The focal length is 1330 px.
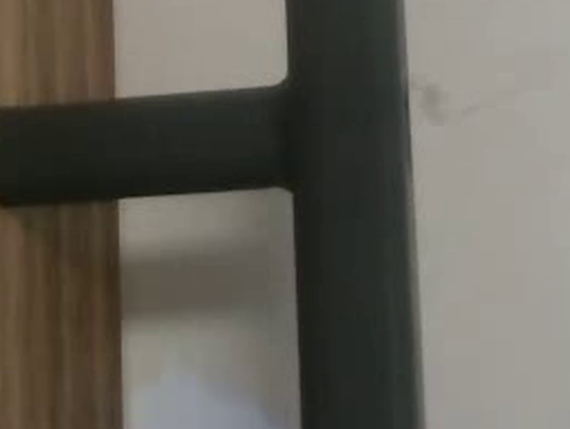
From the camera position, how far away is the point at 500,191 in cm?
23.2

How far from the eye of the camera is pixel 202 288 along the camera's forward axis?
23.9 cm

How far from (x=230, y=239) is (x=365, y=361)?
10.5 cm

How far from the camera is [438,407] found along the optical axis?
0.748 feet

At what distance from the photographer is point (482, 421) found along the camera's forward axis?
22.6 centimetres

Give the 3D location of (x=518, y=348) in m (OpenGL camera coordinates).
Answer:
(0.040, -0.023, -0.227)

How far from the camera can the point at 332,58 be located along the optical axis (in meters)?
0.14

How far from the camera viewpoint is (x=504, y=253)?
0.755 ft

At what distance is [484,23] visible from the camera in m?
0.24

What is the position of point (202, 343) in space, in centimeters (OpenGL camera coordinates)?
(-1.5, -2.3, -23.8)

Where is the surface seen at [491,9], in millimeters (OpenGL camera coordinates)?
(37, 37, -238)

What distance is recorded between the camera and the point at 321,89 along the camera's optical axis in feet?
0.47

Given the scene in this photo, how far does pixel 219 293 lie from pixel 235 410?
0.83 inches

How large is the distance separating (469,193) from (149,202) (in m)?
0.06

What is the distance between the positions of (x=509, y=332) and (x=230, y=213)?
0.178 ft

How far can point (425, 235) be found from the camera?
0.767 ft

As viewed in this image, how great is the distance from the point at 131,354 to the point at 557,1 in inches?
3.87

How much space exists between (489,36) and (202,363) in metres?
0.08
